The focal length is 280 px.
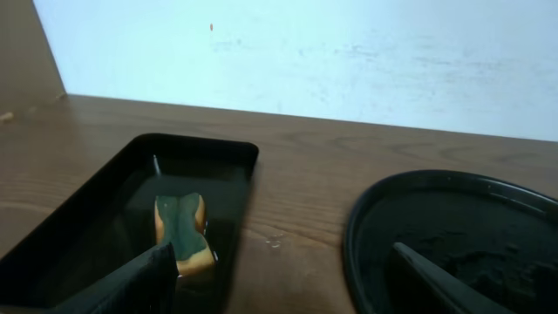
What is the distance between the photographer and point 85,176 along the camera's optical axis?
0.399 meters

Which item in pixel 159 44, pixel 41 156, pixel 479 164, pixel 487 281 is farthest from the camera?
pixel 159 44

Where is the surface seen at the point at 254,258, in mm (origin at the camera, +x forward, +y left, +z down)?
(301, 29, 107)

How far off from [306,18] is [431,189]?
0.352 m

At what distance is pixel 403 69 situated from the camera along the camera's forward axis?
530mm

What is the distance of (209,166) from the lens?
430 mm

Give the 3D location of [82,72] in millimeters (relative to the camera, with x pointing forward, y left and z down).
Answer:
(599, 425, -181)

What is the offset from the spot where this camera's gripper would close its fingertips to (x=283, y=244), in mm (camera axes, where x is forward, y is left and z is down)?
(224, -4, 64)

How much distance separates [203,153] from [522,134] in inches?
24.97

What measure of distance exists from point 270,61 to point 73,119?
396 mm

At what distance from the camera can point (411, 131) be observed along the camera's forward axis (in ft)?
1.917

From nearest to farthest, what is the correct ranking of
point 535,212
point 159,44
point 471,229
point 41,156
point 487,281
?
point 487,281
point 471,229
point 535,212
point 41,156
point 159,44

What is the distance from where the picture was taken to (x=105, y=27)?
541 mm

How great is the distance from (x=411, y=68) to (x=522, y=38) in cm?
18.5

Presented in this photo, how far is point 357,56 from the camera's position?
525mm

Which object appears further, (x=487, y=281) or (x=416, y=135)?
(x=416, y=135)

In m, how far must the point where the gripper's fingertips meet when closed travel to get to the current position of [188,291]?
0.210

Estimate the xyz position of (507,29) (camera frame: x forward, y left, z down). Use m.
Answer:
(0.482, -0.389, -0.221)

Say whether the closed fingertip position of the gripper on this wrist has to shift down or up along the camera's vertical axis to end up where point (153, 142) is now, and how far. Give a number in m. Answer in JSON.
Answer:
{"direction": "up", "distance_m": 0.056}

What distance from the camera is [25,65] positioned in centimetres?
53.4

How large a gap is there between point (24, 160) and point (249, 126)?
35.8 centimetres

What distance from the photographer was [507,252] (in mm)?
325

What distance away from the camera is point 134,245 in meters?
0.304

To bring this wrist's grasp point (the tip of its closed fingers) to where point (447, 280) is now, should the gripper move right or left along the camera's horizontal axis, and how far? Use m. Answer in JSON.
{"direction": "right", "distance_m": 0.044}

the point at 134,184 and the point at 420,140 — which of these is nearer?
the point at 134,184

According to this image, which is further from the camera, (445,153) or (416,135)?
(416,135)

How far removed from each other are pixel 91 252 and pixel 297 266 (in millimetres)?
217
